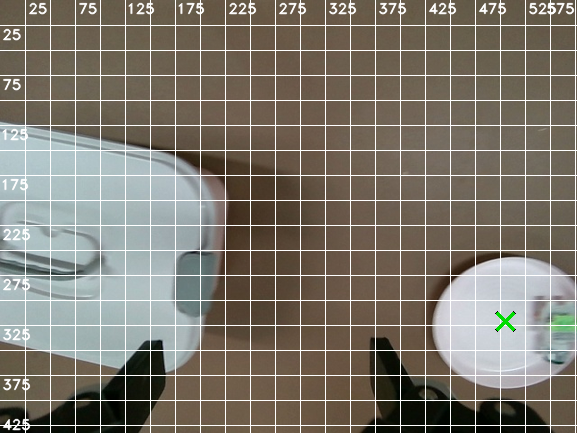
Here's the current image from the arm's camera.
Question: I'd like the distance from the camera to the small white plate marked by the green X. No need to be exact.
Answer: 46 cm

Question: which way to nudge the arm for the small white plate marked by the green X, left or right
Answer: Right

